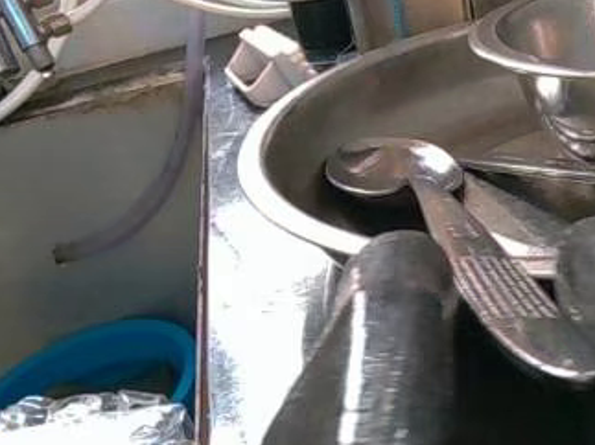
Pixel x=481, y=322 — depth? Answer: 8.5 cm
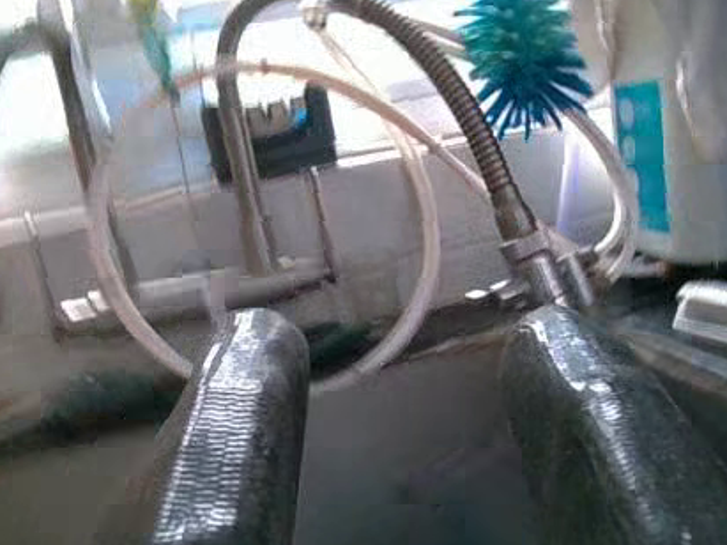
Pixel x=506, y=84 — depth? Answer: 34.8 cm
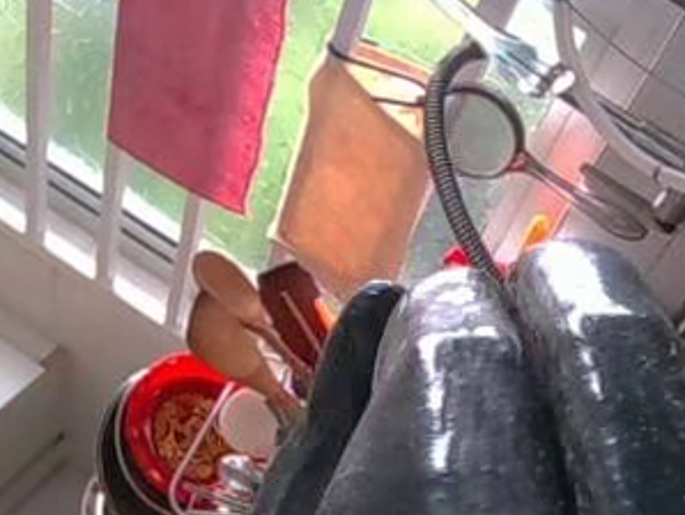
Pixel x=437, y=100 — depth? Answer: 57.2 cm
